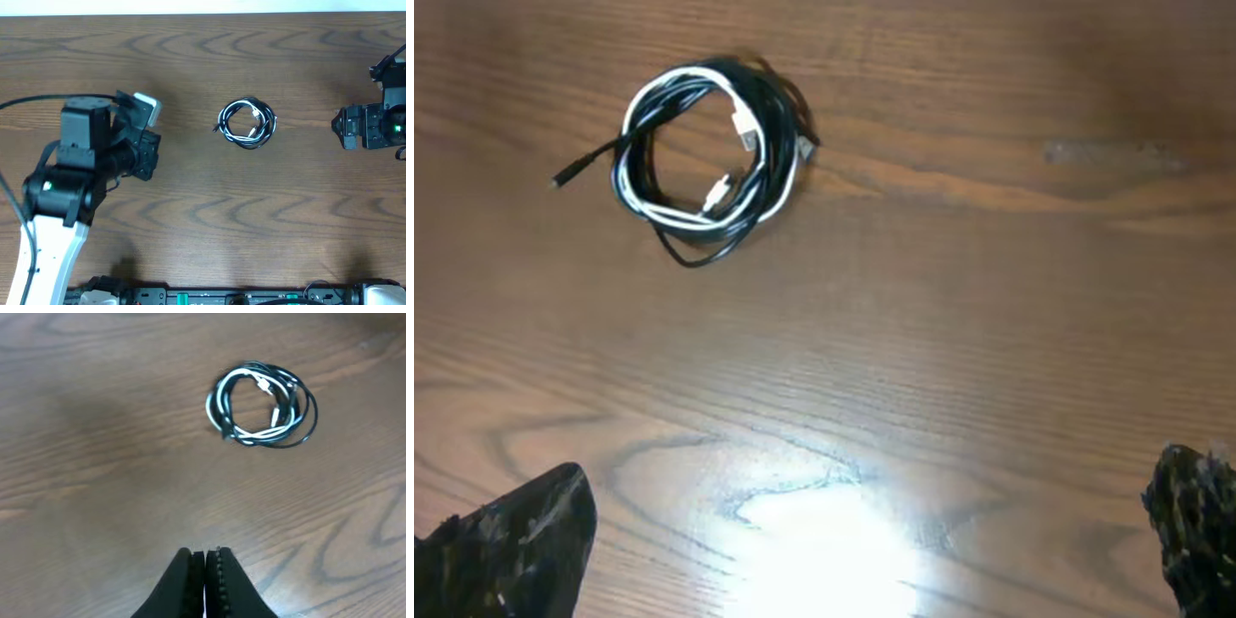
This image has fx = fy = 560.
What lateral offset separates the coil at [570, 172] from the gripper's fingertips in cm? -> left: 21.3
